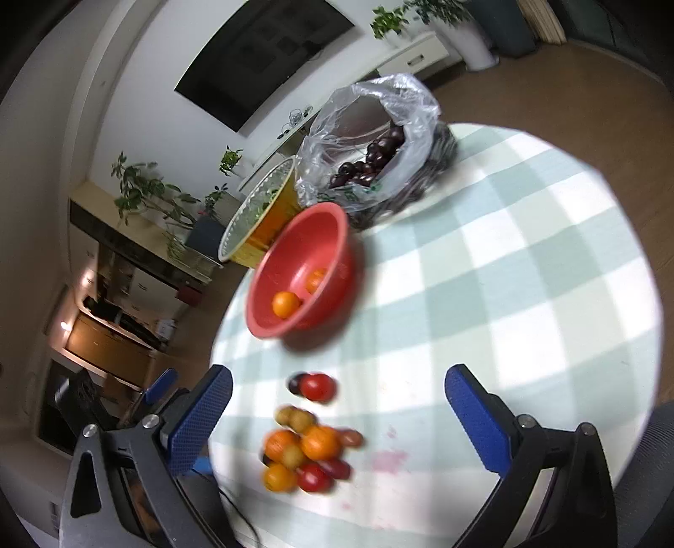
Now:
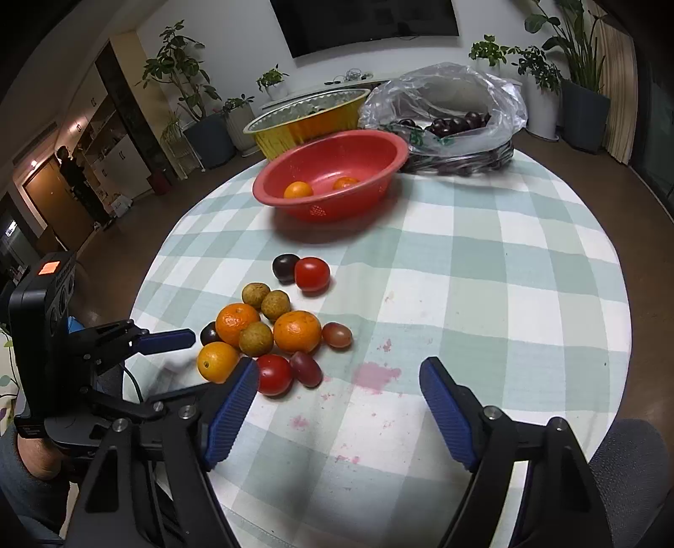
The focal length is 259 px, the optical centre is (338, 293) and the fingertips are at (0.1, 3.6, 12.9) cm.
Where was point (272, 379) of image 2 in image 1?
[316, 482]
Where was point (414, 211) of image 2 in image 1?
[382, 277]
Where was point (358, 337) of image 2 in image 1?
[367, 432]
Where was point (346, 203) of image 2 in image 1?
[321, 305]
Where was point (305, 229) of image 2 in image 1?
[303, 335]
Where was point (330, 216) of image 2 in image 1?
[315, 322]
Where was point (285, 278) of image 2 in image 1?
[301, 394]
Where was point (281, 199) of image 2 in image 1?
[270, 329]
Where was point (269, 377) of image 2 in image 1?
[313, 482]
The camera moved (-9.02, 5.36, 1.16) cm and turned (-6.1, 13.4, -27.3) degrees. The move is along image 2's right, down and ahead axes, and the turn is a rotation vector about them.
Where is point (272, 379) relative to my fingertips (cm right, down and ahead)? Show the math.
In image 1: (316, 482)
Lens distortion: too large to triangulate
Depth by eye ≈ 17.0 cm
Right of the camera ≈ -4.6 cm
Down from the camera ≈ 6.1 cm
From the fingertips = (right, down, depth) - fingertips = (-4.6, 6.1, 17.0) - (0.1, 3.6, 12.9) = (-4.7, 2.5, 4.1) cm
Would closing now pinch that exact spot? no
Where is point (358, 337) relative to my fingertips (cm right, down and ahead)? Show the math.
In image 1: (367, 432)
Lens distortion: noticeable, but triangulation still works here
Corrected for the turn = (367, 432) rotated by (6.1, -13.4, 27.3) degrees = (249, 386)
Disparity in x = 249 - 358 = -109 px
Pixels from centre = 249 - 338 = -89 px
Depth = (focal length × move right - pixels from centre × move ahead) / disparity = (259 × (-9.02) - (-89) × 1.16) / (-109) = (-2336.18 - (-103.24)) / (-109) = -2232.94 / (-109) = 20.5 cm
Right of the camera = (x - centre x) × depth / focal length = (358 - 338) × 20.5 / 259 = 1.6 cm
Down from the camera = (y - centre y) × depth / focal length = (337 - 293) × 20.5 / 259 = 3.5 cm
From the fingertips = (right, down, depth) - fingertips = (1.6, 3.5, 20.5) - (0.1, 3.6, 12.9) = (1.5, -0.1, 7.6) cm
Would closing now pinch that exact spot? no
